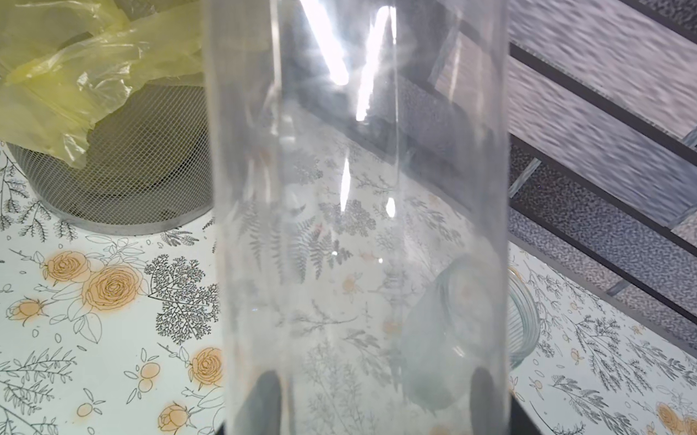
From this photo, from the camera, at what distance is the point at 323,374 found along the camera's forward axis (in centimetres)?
9.7

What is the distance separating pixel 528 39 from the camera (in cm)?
40.7

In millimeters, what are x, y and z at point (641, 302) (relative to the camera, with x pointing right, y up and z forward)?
(437, -116, 537)

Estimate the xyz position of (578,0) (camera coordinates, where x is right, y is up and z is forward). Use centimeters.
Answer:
(24.9, 21.9, 36.5)

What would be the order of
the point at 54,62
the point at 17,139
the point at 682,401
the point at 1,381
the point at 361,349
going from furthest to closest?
the point at 682,401, the point at 1,381, the point at 17,139, the point at 54,62, the point at 361,349

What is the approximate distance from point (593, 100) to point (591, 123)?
2.8cm

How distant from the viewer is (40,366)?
0.30 meters

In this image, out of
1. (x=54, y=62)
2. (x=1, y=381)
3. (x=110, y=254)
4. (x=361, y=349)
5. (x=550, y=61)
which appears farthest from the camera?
(x=550, y=61)

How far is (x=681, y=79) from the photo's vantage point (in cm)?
36.4

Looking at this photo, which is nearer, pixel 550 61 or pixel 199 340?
pixel 199 340

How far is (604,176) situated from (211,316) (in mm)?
488

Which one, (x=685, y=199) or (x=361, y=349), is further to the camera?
(x=685, y=199)

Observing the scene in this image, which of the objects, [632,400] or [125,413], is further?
[632,400]

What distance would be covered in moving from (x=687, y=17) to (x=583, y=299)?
0.34 meters

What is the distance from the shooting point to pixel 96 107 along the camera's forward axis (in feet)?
0.65

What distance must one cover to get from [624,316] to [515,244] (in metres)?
0.17

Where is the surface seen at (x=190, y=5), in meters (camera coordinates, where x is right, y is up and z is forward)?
(-0.088, 0.112, 0.204)

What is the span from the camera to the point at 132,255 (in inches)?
14.14

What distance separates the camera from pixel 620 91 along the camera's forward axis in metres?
0.40

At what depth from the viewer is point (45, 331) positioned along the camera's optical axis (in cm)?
30.9

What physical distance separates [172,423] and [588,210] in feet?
1.73

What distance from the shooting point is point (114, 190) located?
32.2 cm

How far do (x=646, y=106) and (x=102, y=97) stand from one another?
512 mm
